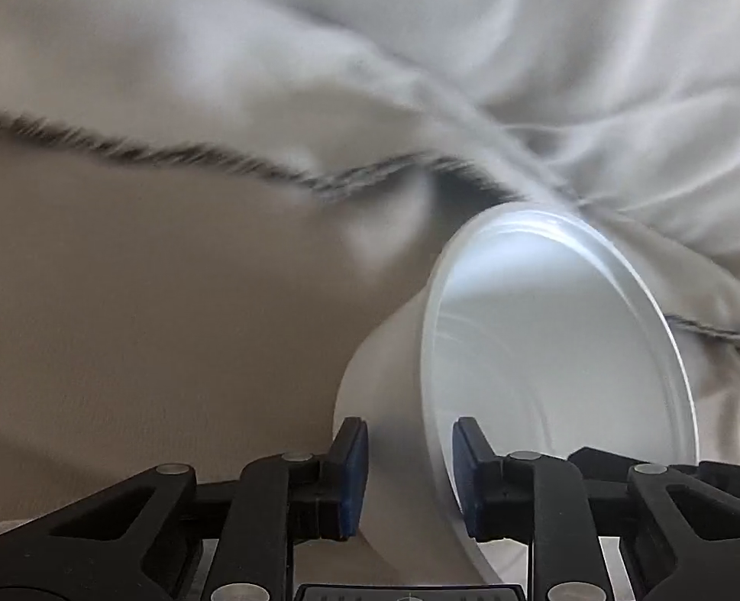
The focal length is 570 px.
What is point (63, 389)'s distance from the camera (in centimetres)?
17.6

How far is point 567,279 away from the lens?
19.4cm

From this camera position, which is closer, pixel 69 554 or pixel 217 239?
pixel 69 554

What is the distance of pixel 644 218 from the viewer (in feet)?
1.487

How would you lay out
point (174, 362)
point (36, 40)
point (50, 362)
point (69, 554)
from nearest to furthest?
point (69, 554), point (50, 362), point (174, 362), point (36, 40)

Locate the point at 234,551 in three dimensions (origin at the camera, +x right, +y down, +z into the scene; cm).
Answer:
(-1.9, 3.4, 7.2)

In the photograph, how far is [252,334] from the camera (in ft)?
0.729

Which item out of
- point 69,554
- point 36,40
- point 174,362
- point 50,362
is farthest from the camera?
point 36,40

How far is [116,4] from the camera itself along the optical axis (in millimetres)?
238

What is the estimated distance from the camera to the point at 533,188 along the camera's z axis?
0.333m

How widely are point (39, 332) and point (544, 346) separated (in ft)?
0.604

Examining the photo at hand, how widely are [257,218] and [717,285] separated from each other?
0.427 metres

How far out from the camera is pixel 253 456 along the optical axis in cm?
19.8

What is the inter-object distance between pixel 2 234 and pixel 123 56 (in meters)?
0.109

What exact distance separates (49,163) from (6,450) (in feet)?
0.394

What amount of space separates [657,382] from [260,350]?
15.3 cm

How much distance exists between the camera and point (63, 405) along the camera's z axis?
173mm

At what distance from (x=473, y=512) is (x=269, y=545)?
0.045 meters

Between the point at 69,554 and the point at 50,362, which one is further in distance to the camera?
the point at 50,362

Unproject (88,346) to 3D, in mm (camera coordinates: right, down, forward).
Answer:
(-101, 17, 188)

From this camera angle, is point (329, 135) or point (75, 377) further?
point (329, 135)

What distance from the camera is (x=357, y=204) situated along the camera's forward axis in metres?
0.282

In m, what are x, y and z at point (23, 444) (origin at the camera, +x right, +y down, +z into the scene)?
(-0.114, 0.047, 0.159)
